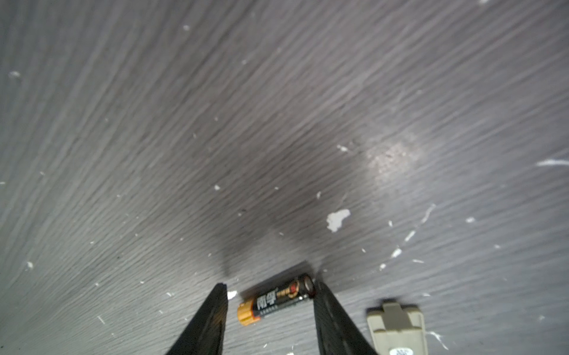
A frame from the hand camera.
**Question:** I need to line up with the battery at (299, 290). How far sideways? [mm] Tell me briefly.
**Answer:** For the battery at (299, 290): 14 millimeters to the right.

